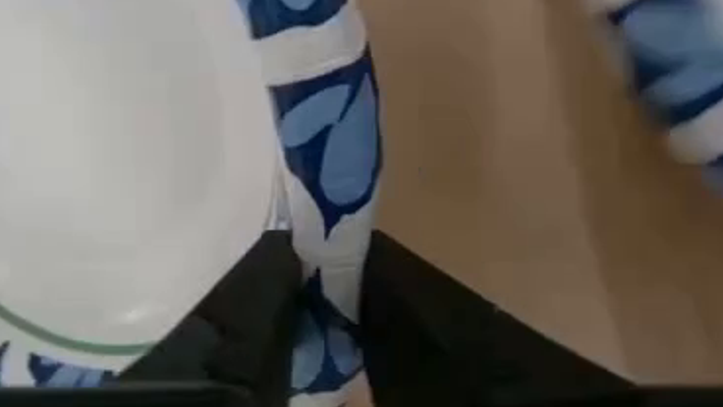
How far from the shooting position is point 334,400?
0.106 m

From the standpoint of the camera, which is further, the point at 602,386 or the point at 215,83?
the point at 215,83

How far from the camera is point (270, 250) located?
0.095m

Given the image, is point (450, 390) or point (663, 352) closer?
point (450, 390)

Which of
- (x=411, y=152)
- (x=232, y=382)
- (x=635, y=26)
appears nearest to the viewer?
(x=232, y=382)

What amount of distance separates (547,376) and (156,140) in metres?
0.103

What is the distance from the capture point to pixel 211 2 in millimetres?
126

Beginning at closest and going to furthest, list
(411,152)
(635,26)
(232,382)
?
(232,382), (635,26), (411,152)

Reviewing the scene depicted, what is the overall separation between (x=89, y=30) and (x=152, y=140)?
30mm

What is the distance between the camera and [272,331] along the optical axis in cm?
7.1

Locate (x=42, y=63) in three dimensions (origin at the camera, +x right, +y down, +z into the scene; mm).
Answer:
(-77, -34, 143)

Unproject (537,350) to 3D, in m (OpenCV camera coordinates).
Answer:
(0.018, 0.015, 0.070)

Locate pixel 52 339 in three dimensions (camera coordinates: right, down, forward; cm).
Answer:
(-7.4, 3.3, 14.7)

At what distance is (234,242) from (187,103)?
32 mm

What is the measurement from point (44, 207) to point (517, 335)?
12.0cm

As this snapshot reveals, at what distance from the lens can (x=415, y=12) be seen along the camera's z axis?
0.151 meters

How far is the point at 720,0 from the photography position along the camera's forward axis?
11.4 centimetres

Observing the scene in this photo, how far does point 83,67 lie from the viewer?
0.464ft

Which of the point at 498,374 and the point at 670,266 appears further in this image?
the point at 670,266

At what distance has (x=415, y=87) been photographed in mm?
152

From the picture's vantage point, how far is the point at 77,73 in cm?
14.2

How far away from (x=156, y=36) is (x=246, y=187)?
0.040 meters
